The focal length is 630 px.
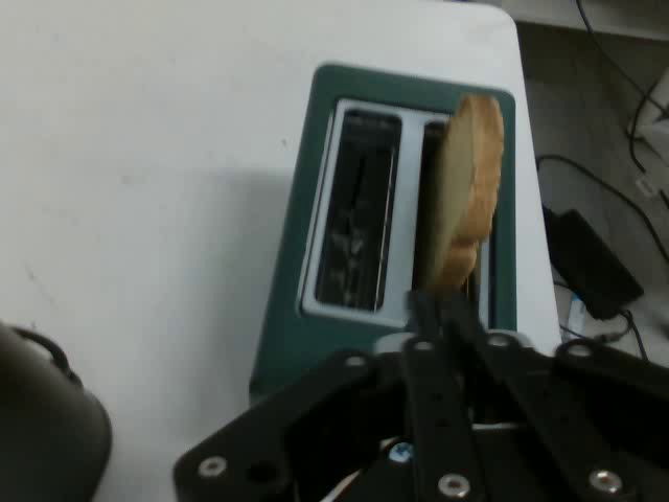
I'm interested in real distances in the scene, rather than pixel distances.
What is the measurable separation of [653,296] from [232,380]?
92.2cm

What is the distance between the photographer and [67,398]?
34.9cm

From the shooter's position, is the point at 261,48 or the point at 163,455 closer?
the point at 163,455

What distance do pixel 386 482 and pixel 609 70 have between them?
4.898 ft

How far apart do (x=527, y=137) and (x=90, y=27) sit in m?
0.428

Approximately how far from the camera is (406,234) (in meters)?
0.337

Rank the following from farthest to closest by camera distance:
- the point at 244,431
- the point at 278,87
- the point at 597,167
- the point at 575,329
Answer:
1. the point at 597,167
2. the point at 575,329
3. the point at 278,87
4. the point at 244,431

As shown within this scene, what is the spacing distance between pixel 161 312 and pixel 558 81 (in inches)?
45.70

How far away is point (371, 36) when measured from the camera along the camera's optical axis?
25.54 inches

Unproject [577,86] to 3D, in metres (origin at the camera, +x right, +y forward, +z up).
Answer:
(0.521, 1.371, 0.353)

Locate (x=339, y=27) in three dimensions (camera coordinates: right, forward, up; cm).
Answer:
(0.4, 65.0, 22.8)

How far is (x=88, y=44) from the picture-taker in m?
0.604

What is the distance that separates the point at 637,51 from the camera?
4.753 ft

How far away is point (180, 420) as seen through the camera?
0.445 meters

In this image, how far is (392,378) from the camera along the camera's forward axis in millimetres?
144

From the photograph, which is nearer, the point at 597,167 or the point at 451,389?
the point at 451,389

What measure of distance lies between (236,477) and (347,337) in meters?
0.200

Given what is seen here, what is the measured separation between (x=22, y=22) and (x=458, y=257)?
0.519m

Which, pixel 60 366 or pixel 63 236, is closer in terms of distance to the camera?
pixel 60 366

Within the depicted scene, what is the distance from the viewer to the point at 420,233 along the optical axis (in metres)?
0.363

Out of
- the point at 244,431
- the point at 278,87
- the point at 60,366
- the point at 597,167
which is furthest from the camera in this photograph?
the point at 597,167

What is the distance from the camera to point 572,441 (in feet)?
0.345

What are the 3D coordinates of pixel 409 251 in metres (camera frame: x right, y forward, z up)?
(0.039, 0.331, -0.001)
